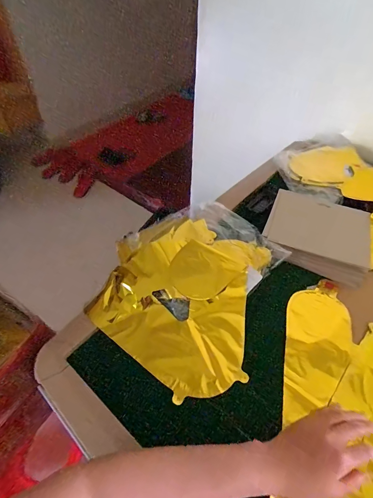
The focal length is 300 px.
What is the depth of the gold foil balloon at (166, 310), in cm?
53.5
